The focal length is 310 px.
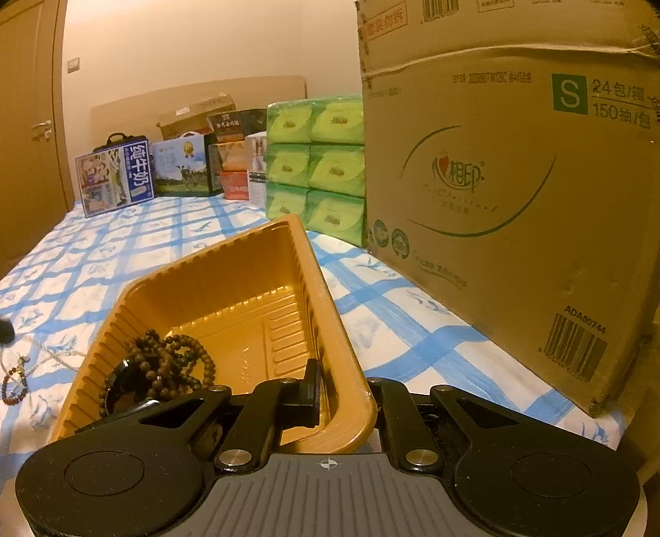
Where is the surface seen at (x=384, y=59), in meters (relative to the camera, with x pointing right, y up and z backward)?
(0.068, 0.265, -0.336)

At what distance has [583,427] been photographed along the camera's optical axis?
0.568 feet

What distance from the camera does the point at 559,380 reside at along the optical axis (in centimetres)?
21.2

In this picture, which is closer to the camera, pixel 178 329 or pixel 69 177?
pixel 178 329

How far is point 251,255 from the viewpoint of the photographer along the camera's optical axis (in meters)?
0.30

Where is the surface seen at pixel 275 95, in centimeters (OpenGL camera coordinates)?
(-34.1, 109.3, -176.8)

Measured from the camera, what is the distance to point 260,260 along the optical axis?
11.89 inches

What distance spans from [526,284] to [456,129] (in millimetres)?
156

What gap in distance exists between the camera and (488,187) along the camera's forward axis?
252 millimetres

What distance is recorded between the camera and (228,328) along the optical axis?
27.2cm

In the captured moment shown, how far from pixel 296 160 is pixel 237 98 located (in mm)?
1461

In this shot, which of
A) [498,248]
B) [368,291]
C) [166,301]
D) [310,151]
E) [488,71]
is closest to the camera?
[488,71]

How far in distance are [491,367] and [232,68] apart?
2032 mm

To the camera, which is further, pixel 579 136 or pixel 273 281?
pixel 273 281

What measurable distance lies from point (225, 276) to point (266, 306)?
5.5 centimetres

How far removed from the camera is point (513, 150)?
21.5 centimetres

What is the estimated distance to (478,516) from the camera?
3.5 cm

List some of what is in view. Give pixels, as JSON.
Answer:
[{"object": "small reddish bead bracelet", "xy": [15, 389]}]
